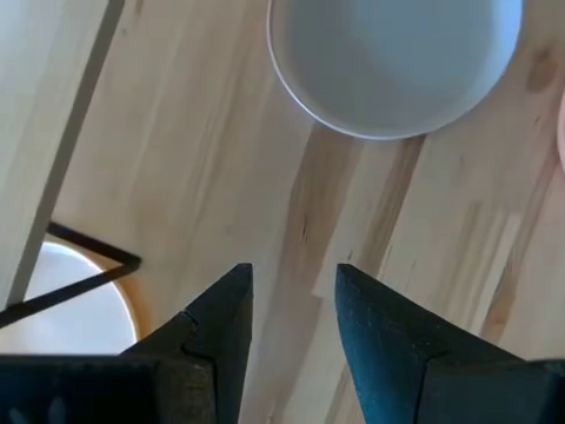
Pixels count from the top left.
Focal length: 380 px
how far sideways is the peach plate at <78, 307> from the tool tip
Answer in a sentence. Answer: To be in line with the peach plate at <78, 307>, the fingertips should slide 18.1 centimetres to the left.
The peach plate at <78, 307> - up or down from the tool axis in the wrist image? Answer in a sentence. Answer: To aim directly at the peach plate at <78, 307>, the end effector must shift, in its own camera frame, down.
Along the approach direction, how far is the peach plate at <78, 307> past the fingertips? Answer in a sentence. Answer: Measured along the approach axis, the fingertips are short of the peach plate at <78, 307> by 19.9 centimetres.
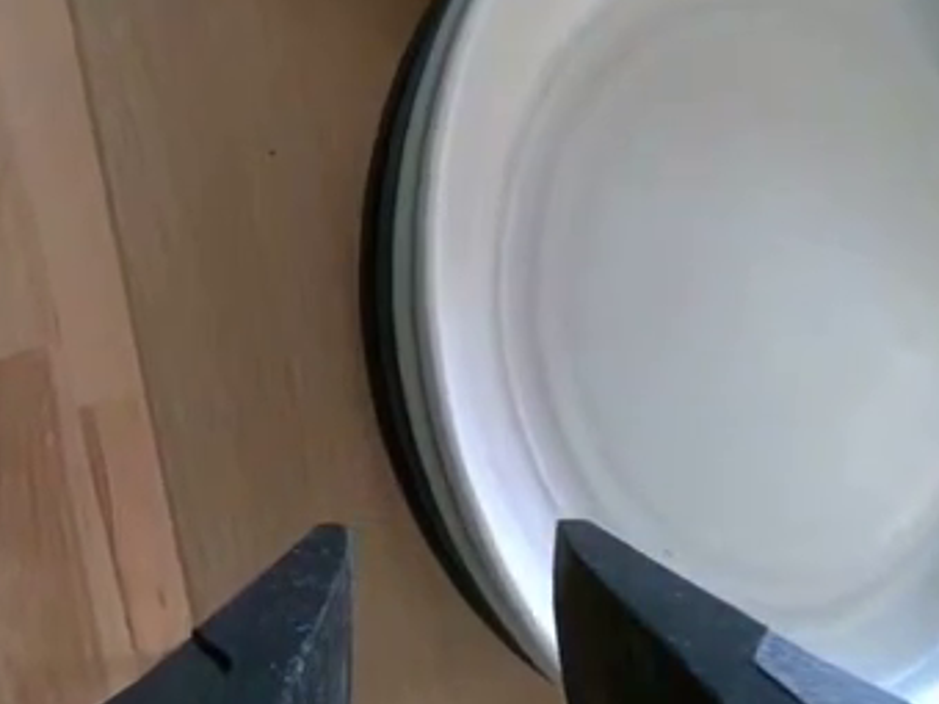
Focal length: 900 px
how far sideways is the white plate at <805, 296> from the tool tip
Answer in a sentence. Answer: To be in line with the white plate at <805, 296>, the fingertips should slide 8.3 centimetres to the right.
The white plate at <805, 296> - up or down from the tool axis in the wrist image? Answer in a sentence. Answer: To aim directly at the white plate at <805, 296>, the end effector must shift, in its own camera frame, up.
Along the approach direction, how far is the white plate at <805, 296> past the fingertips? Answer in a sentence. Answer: Measured along the approach axis, the fingertips are short of the white plate at <805, 296> by 9.5 centimetres.
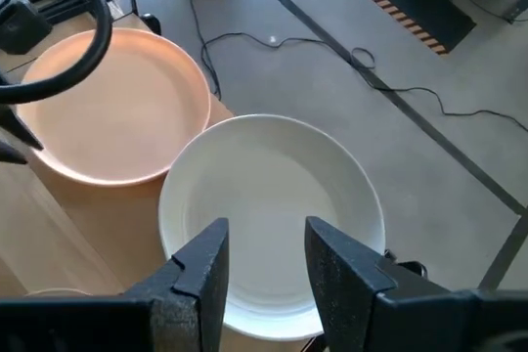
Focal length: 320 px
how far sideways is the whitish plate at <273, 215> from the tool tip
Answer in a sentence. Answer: To be in line with the whitish plate at <273, 215>, the fingertips should slide 2.1 centimetres to the right.
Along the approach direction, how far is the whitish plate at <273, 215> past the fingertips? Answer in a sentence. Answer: Measured along the approach axis, the fingertips are short of the whitish plate at <273, 215> by 16.7 centimetres.
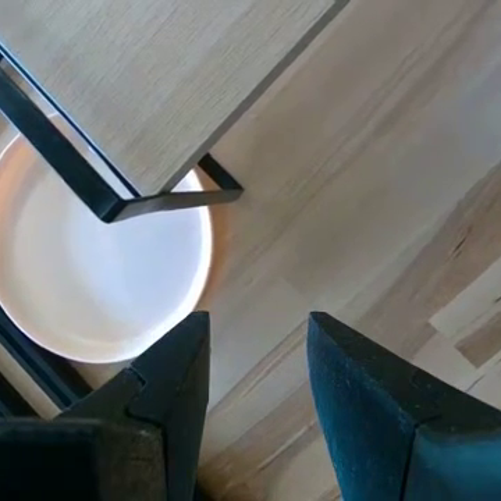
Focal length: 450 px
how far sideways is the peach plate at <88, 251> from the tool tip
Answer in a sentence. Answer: To be in line with the peach plate, the fingertips should slide 11.6 centimetres to the left.
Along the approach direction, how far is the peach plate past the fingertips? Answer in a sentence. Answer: Measured along the approach axis, the fingertips are short of the peach plate by 23.3 centimetres.
